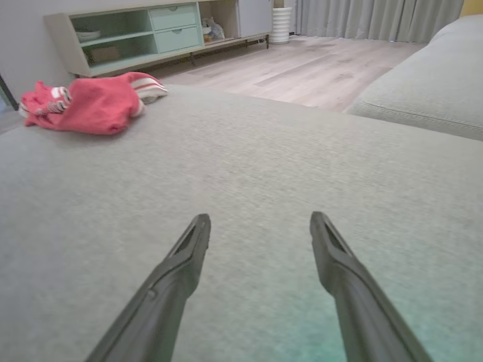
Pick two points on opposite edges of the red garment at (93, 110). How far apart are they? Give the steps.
True size ≈ 6.5 cm
Endpoints: (91, 78), (96, 134)
Size in the image = √((96 - 91)² + (134 - 78)²) = 56 px
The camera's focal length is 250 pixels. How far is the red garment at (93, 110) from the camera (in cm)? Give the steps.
Depth = focal length × true size / size in the image = 250 × 6.5 / 56 = 29.0 cm
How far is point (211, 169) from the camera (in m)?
0.216
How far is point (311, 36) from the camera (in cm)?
333.8
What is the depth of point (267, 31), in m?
2.615
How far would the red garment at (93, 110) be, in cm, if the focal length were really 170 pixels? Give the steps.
Depth = focal length × true size / size in the image = 170 × 6.5 / 56 = 19.7 cm
